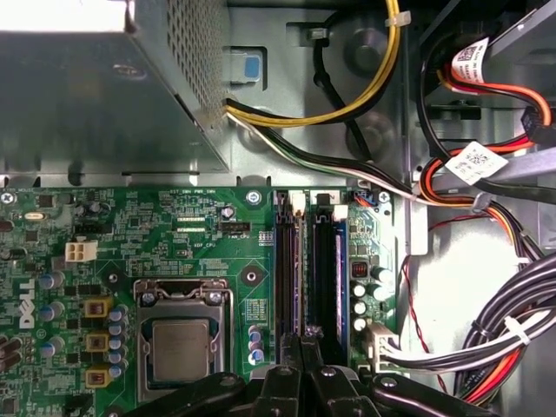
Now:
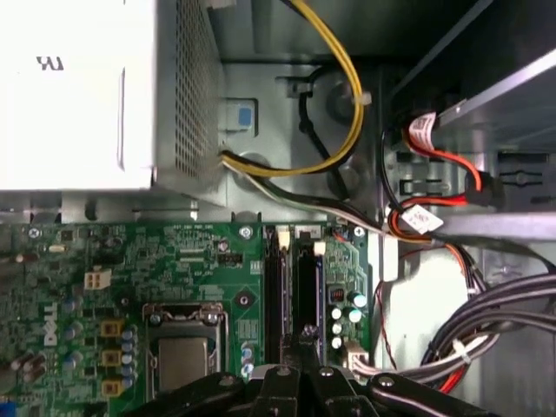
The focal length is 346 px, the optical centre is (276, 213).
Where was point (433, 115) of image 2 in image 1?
[484, 41]
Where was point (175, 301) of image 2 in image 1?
[171, 276]
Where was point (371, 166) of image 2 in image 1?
[395, 125]
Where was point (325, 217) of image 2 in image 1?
[344, 182]
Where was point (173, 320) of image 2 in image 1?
[169, 298]
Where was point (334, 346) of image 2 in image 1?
[357, 328]
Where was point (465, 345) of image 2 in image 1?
[520, 323]
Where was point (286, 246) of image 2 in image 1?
[301, 210]
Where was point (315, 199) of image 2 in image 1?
[334, 159]
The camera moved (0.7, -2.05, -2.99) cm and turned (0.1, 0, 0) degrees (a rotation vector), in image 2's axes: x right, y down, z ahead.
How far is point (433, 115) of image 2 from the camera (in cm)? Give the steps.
Match in image 1: (484, 41)
Lens distortion: small
Without the rotation = (484, 41) rotated by (-0.1, 0, 0) degrees = (484, 42)
Disparity in y = 42 - 115 = -73 px
Pixels from centre = 42 - 213 = -171 px
Depth = (focal length × move down - pixels from centre × move ahead) / disparity = (346 × (-2.05) - (-171) × (-2.99)) / (-73) = (-709.3 - 511.29) / (-73) = -1220.59 / (-73) = 16.7 cm
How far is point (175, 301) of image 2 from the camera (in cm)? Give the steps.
Match in image 1: (171, 276)
Lens distortion: small
Without the rotation = (171, 276) rotated by (-0.1, 0, 0) degrees = (171, 277)
Disparity in y = 277 - 301 = -24 px
Pixels from centre = 277 - 213 = 64 px
Depth = (focal length × move down - pixels from centre × move ahead) / disparity = (346 × (-2.05) - 64 × (-2.99)) / (-24) = (-709.3 - (-191.36)) / (-24) = -517.94 / (-24) = 21.6 cm
